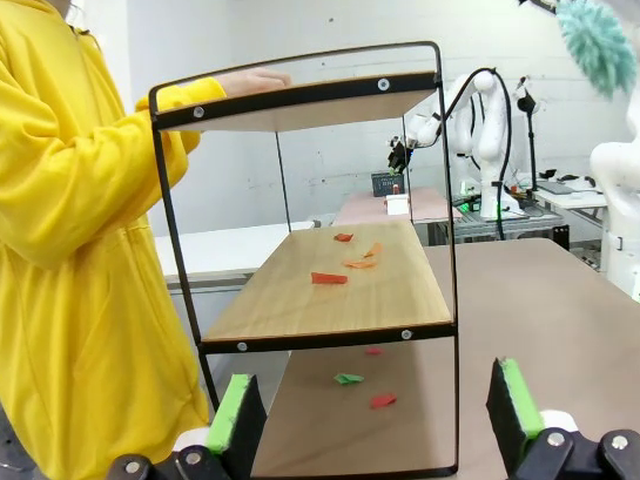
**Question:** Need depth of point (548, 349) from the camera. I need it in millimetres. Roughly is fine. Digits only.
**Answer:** 515

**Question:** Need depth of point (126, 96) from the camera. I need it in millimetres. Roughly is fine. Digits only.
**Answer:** 1779

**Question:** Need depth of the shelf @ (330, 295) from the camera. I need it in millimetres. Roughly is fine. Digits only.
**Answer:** 387

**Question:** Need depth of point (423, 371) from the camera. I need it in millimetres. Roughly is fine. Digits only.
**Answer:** 524

